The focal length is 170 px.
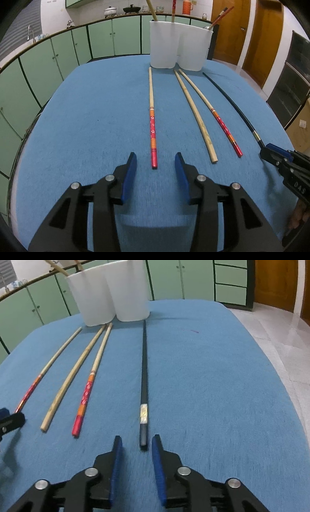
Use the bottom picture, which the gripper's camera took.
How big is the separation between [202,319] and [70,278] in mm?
253

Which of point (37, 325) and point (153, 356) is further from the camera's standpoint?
point (37, 325)

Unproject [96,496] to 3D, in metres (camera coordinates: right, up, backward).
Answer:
(-0.023, -0.046, -0.055)

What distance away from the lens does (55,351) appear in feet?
0.88

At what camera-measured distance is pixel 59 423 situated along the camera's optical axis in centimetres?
14.6

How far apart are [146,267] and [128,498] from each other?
6.690 feet

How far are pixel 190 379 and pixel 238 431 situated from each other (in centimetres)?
7.2

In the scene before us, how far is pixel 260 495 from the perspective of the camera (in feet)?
0.27

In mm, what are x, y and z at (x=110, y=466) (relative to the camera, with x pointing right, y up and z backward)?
(-22, -42, -77)

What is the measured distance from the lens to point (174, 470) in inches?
2.95

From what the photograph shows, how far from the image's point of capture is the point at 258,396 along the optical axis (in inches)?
5.71

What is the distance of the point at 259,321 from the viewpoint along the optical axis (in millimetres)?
1410

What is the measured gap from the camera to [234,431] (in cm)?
12.4

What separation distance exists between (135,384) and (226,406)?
9.5 centimetres

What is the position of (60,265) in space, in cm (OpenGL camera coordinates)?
(-141.3, 198.0, -180.6)

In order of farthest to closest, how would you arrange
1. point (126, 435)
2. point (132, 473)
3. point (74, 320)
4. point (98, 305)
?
point (74, 320)
point (98, 305)
point (126, 435)
point (132, 473)

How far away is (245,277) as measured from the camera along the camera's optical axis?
1323 millimetres

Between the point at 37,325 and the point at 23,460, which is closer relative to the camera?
the point at 23,460

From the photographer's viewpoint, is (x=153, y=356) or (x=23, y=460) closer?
(x=23, y=460)

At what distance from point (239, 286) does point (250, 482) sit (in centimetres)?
199.2

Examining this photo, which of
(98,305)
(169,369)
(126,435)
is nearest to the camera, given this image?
(126,435)

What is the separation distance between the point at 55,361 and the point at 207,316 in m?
0.28

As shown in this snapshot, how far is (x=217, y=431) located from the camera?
0.412 feet
